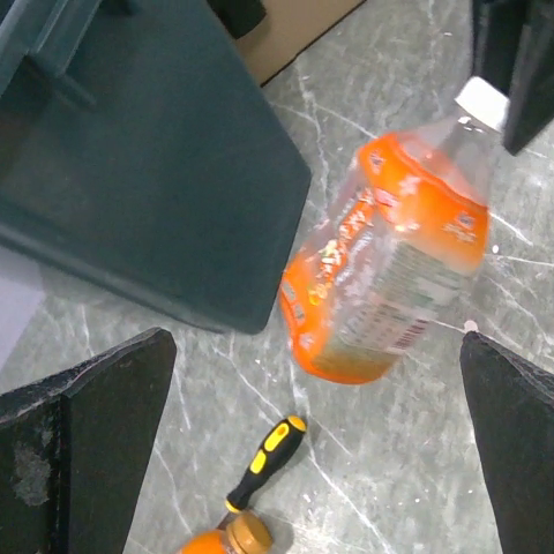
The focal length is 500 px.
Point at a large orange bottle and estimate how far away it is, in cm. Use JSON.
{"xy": [382, 266], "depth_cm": 26.5}
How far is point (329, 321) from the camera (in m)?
0.29
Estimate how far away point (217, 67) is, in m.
0.40
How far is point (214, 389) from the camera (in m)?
0.53
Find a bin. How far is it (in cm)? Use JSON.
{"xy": [111, 158], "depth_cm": 31.9}
